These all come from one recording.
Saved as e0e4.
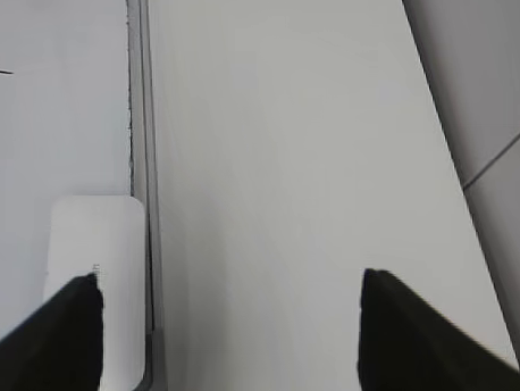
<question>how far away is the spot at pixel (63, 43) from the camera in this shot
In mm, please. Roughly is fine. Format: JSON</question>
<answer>{"value_mm": 448}</answer>
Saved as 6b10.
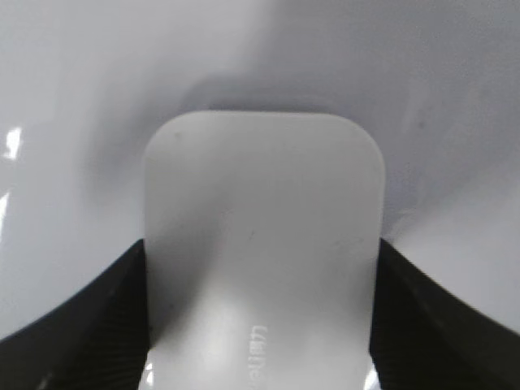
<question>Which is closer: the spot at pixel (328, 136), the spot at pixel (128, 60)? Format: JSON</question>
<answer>{"value": "spot at pixel (328, 136)"}</answer>
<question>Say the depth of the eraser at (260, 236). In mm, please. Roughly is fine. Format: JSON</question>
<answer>{"value_mm": 100}</answer>
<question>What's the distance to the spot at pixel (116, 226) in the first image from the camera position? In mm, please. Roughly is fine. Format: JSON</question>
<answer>{"value_mm": 373}</answer>
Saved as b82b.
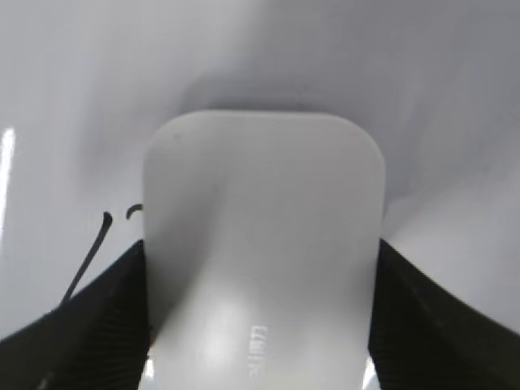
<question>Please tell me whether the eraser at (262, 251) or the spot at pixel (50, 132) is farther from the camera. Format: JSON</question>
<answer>{"value": "spot at pixel (50, 132)"}</answer>
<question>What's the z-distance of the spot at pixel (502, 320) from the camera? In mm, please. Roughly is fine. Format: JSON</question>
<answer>{"value_mm": 157}</answer>
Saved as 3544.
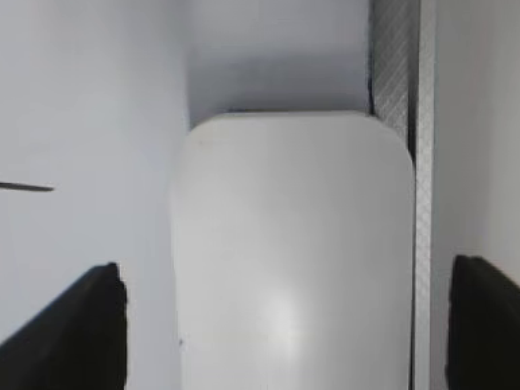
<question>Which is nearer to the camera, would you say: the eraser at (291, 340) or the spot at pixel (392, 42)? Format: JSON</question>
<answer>{"value": "spot at pixel (392, 42)"}</answer>
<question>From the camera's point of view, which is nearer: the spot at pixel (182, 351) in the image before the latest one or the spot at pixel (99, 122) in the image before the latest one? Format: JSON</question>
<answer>{"value": "spot at pixel (182, 351) in the image before the latest one"}</answer>
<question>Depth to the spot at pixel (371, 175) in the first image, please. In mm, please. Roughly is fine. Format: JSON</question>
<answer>{"value_mm": 449}</answer>
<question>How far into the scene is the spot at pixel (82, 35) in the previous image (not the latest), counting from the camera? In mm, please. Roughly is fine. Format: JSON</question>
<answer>{"value_mm": 128}</answer>
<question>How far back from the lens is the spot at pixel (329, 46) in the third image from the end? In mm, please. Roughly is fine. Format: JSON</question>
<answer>{"value_mm": 120}</answer>
